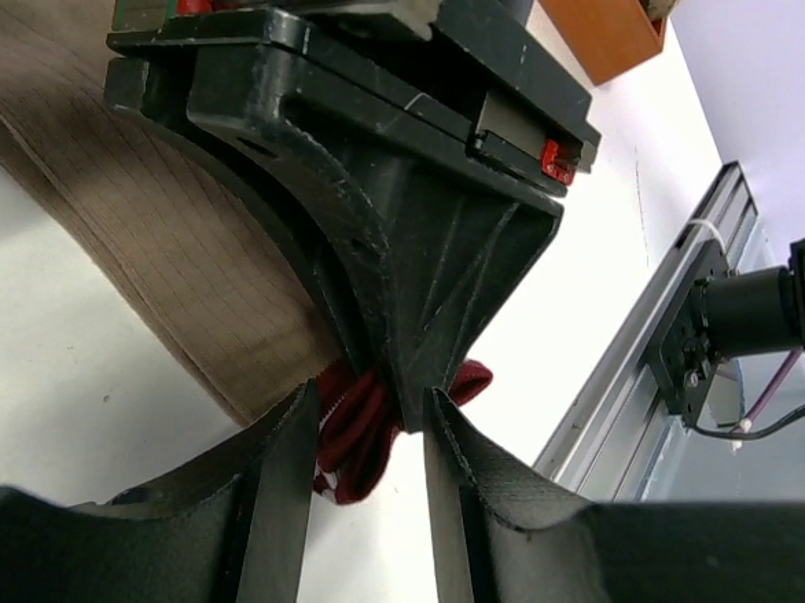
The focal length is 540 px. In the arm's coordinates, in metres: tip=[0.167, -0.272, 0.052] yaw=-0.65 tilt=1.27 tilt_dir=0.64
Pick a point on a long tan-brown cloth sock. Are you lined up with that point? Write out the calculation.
Long tan-brown cloth sock: pixel (177, 243)
Where the gripper would land if it went straight down: (362, 398)
Offset right in the picture ≈ -0.044 m
Offset up in the picture ≈ 0.047 m
Picture right, in the arm's axes = (cos(yaw), sin(yaw)) = (cos(-0.65), sin(-0.65)) = (0.796, -0.605)
Picture up, in the arm's axes = (-sin(yaw), cos(yaw)) = (0.605, 0.796)
Move = offset right × picture right + offset up × picture up = -0.044 × (0.796, -0.605) + 0.047 × (0.605, 0.796) = (-0.007, 0.064) m
Goal = tip + move = (0.167, -0.272) + (-0.007, 0.064) = (0.160, -0.208) m
Distance to move = √((-0.007)² + 0.064²) = 0.064 m
Lined up (within 0.02 m)? 0.064 ≥ 0.02, so no
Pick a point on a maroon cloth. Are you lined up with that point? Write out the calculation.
Maroon cloth: pixel (360, 429)
Where the gripper would land if it went straight down: (362, 398)
Offset right in the picture ≈ 0.002 m
Offset up in the picture ≈ -0.007 m
Picture right, in the arm's axes = (cos(yaw), sin(yaw)) = (cos(-0.65), sin(-0.65)) = (0.796, -0.605)
Picture up, in the arm's axes = (-sin(yaw), cos(yaw)) = (0.605, 0.796)
Move = offset right × picture right + offset up × picture up = 0.002 × (0.796, -0.605) + (-0.007) × (0.605, 0.796) = (-0.003, -0.007) m
Goal = tip + move = (0.167, -0.272) + (-0.003, -0.007) = (0.164, -0.279) m
Distance to move = √((-0.003)² + (-0.007)²) = 0.008 m
Lined up (within 0.02 m)? 0.008 < 0.02, so yes
